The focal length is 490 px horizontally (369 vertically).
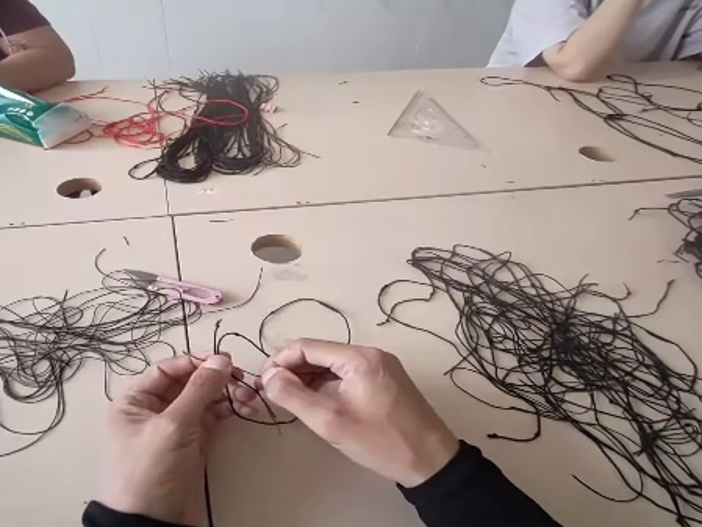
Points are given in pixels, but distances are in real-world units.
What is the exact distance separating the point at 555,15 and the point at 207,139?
764 mm

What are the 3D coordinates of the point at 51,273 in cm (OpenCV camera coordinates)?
(-28.5, 1.2, 42.4)

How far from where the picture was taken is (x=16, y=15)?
70.0cm

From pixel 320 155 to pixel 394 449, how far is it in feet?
1.64

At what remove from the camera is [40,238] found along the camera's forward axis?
1.514 ft

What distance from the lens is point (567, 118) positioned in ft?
2.78

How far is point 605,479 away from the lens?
0.38 meters

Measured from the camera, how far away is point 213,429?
33.3 centimetres

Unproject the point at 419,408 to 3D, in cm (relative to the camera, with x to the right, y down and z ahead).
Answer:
(3.3, 10.5, 29.9)

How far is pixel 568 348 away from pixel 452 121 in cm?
51.3

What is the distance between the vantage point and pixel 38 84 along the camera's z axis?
69.0 cm

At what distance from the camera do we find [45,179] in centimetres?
54.2

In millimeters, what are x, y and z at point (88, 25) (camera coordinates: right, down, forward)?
(-940, -1134, 1536)

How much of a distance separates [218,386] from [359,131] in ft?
1.86

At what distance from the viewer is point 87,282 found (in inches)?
16.61

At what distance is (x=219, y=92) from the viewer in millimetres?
782
